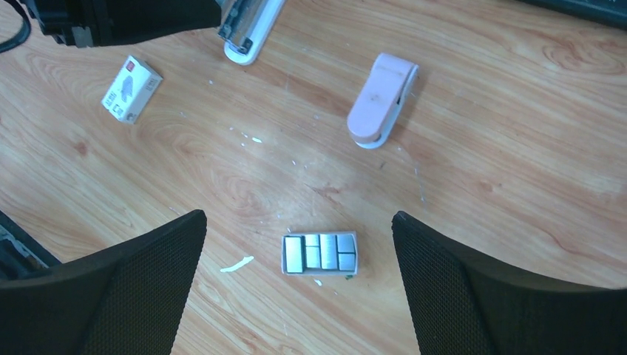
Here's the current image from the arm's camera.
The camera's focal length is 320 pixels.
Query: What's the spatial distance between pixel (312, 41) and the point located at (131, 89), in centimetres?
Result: 17.0
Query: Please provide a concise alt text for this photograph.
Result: A robot gripper's view of a wooden tabletop with several small objects and scattered white scraps.
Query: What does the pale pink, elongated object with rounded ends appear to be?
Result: It appears to be a small stapler.
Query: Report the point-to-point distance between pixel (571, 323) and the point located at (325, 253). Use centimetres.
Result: 19.3
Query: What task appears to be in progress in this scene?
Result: A gripper appears to be positioned to pick up or manipulate small items on a wooden table, although the exact goal is not clear.
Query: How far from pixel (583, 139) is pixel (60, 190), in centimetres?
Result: 45.7
